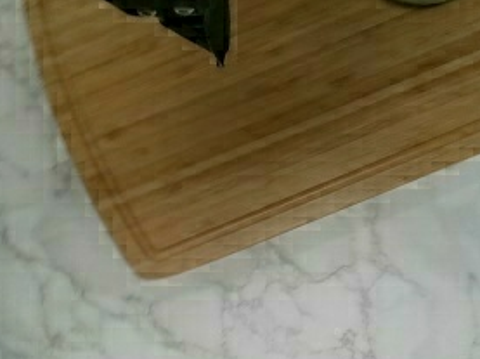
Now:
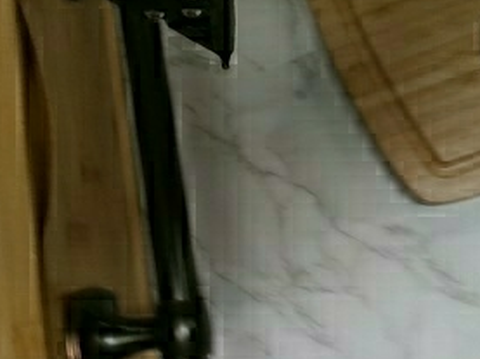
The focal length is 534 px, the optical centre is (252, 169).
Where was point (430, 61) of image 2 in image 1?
[148, 173]
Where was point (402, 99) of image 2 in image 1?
[129, 202]
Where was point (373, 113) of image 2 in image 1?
[107, 213]
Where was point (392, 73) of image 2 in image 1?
[121, 182]
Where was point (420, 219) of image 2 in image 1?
[147, 290]
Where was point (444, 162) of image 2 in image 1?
[158, 249]
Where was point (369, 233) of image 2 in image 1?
[110, 303]
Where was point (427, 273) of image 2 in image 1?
[151, 330]
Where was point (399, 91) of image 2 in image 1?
[126, 196]
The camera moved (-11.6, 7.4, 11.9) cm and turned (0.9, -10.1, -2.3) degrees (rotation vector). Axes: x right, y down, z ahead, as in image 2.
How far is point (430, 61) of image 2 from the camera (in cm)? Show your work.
In image 1: (148, 173)
Lens distortion: small
Without the rotation = (148, 173) rotated by (-0.9, 10.1, 2.3) degrees = (243, 179)
Shift in x = 243 - 430 = -187 px
Pixels from centre = 243 - 252 = -9 px
Depth = (focal length × move right - pixels from centre × move ahead) / shift = (534 × (-11.6) - (-9) × 11.9) / (-187) = (-6194.4 - (-107.1)) / (-187) = -6087.3 / (-187) = 32.6 cm
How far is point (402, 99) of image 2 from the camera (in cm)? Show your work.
In image 1: (129, 202)
Lens distortion: small
Without the rotation = (129, 202) rotated by (-0.9, 10.1, 2.3) degrees = (224, 207)
Shift in x = 224 - 402 = -178 px
Pixels from centre = 224 - 252 = -28 px
Depth = (focal length × move right - pixels from centre × move ahead) / shift = (534 × (-11.6) - (-28) × 11.9) / (-178) = (-6194.4 - (-333.2)) / (-178) = -5861.2 / (-178) = 32.9 cm
